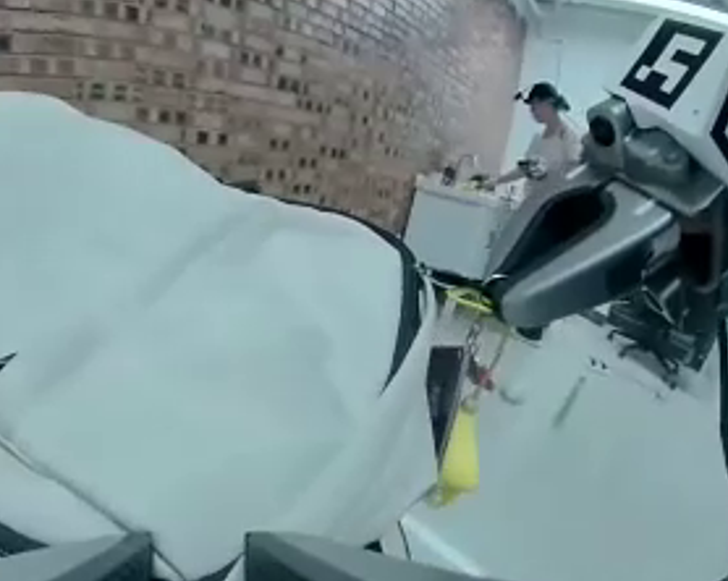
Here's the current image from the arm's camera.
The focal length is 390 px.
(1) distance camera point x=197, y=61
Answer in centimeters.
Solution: About 114.5cm
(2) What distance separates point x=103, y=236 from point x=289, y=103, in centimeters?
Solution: About 155.1cm
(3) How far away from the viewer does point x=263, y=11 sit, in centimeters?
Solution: About 129.3cm
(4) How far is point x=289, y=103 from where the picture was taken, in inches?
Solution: About 60.9in
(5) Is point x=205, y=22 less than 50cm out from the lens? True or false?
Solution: False
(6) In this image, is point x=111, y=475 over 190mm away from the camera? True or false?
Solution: False
